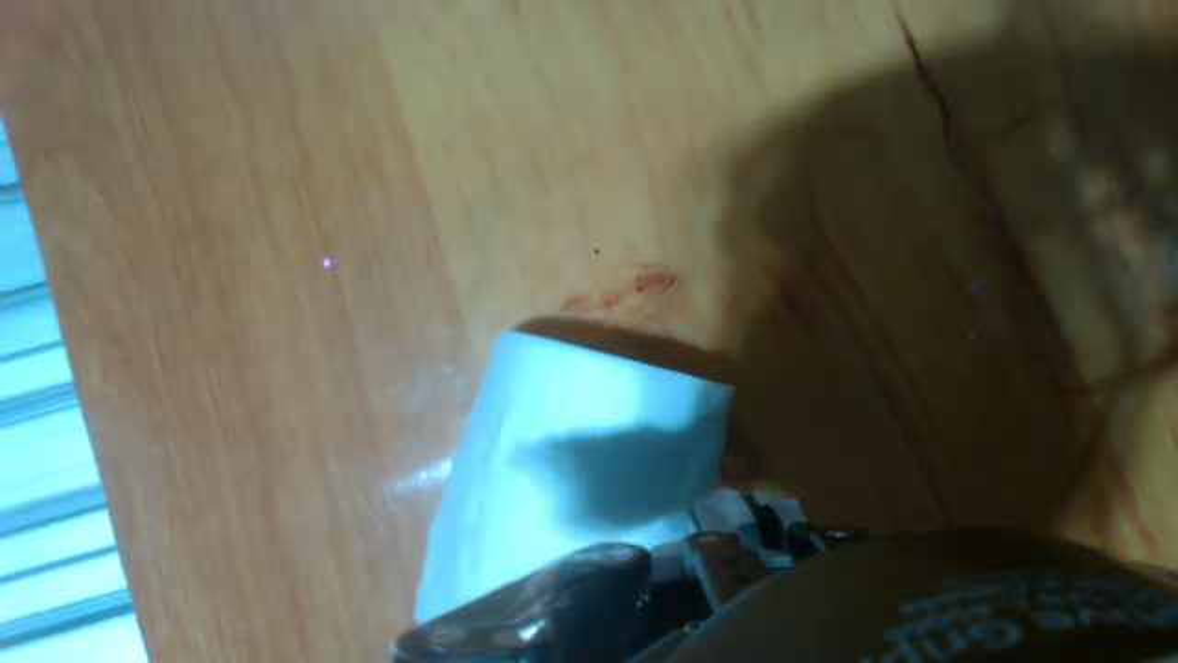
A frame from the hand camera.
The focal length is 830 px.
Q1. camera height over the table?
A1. 35.4cm.

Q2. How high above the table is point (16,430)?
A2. 0.0cm.

